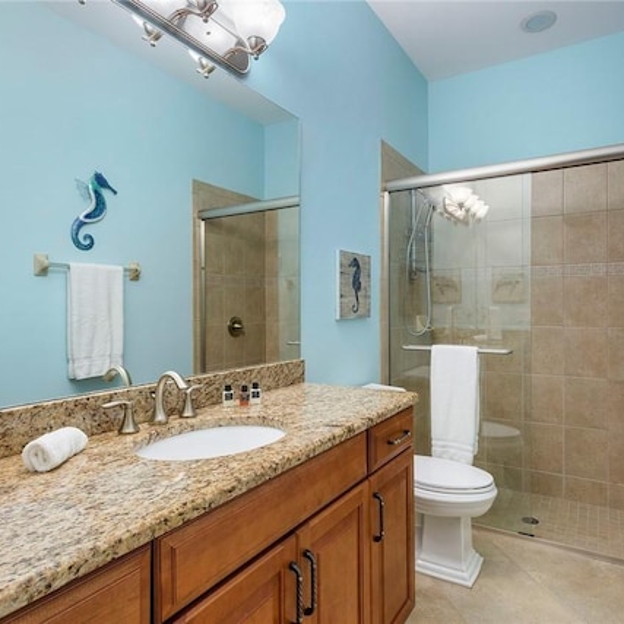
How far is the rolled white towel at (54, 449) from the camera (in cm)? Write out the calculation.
Opposite edges: (23, 466), (85, 434)
True size ≈ 13.5 cm
Apparent size = sqrt((85 - 23)^2 + (466 - 434)^2) = 70 px
Focal length ≈ 440 px
Distance from the camera = focal length * true size / apparent size = 440 * 13.5 / 70 = 84.9 cm
